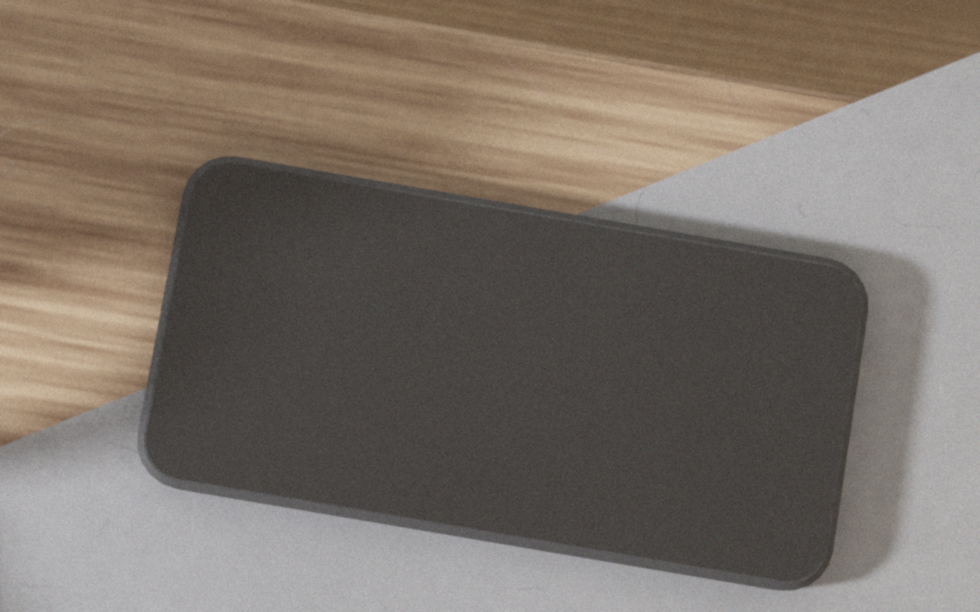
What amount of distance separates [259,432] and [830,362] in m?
0.122

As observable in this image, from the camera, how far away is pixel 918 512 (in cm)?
49.0

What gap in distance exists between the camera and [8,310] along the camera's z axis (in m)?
0.488

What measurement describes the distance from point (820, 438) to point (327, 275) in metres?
0.110

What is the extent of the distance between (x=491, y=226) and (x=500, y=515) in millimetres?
62

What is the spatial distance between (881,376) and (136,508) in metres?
0.162

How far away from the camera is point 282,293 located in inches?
18.97

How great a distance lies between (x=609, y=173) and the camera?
1.630 feet

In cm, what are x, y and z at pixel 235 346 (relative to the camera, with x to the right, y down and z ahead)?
(-5.4, 0.8, 48.0)

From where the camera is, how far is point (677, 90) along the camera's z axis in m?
0.500

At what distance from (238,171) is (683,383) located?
0.343 feet

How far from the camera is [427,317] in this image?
482 millimetres

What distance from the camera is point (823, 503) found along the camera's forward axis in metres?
0.481

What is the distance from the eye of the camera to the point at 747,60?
1147 mm

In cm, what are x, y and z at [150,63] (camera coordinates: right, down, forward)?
(-7.4, -5.3, 49.6)

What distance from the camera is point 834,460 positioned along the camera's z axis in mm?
482

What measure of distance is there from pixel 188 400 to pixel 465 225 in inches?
2.72

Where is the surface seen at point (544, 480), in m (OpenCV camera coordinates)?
(0.012, 0.037, 0.479)
